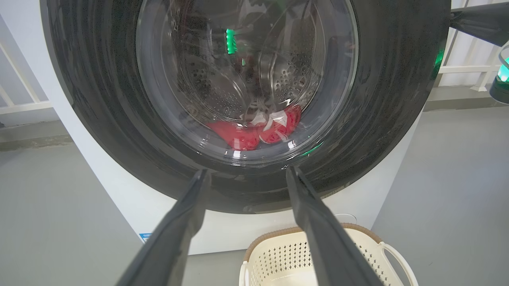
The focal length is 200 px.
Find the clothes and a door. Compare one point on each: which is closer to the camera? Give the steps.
Clothes: at (246, 135), depth ≈ 36.4 cm
Door: at (397, 99), depth ≈ 25.1 cm
Compare the depths: 25.1 < 36.4
Answer: door
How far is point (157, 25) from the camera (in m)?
0.232
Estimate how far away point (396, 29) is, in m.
0.212
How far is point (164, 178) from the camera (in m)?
0.302
